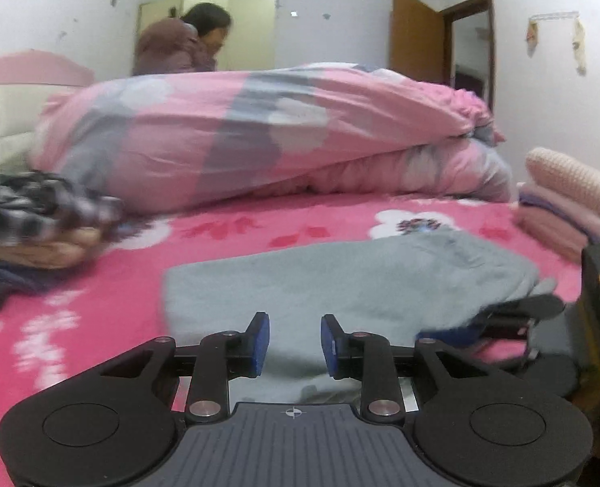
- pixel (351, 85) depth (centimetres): 57
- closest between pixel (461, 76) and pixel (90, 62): pixel (90, 62)
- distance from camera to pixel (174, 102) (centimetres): 50
